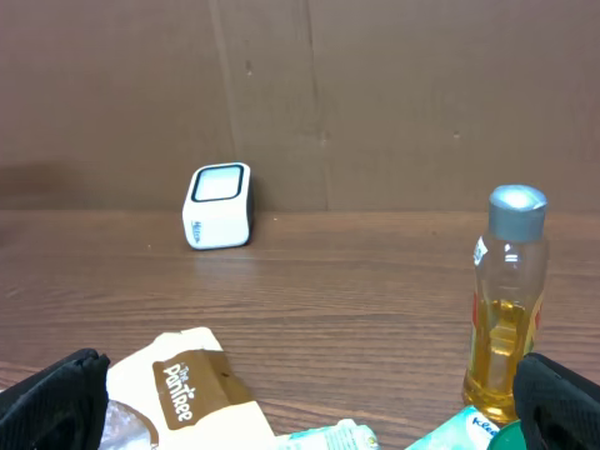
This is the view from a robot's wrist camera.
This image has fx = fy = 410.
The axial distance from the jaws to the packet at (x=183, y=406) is 5.7 inches.
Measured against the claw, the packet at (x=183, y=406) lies left.
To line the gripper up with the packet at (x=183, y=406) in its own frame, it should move 4.1 inches to the left and 7.0 inches down.
